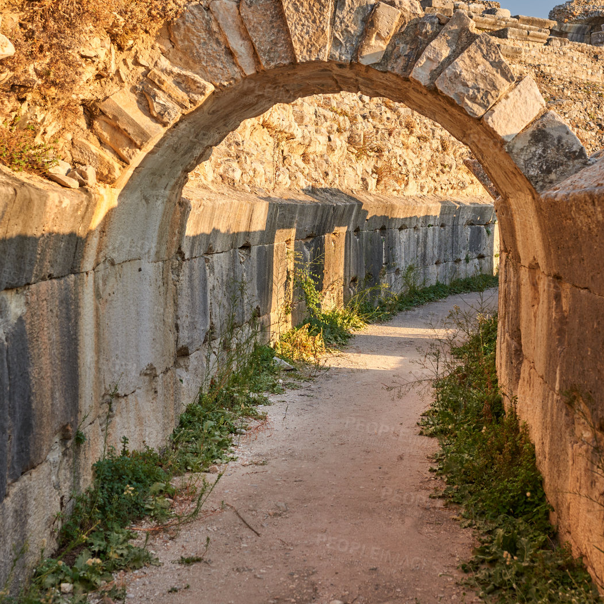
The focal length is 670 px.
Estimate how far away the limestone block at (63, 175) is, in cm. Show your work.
Opposite edges: (48, 168), (79, 185)
Actual span ≈ 20.3 cm
Apparent span = √((79 - 48)² + (185 - 168)²) = 35 px
Depth = focal length × actual span / apparent span = 670 × 20.3 / 35 = 388.6 cm
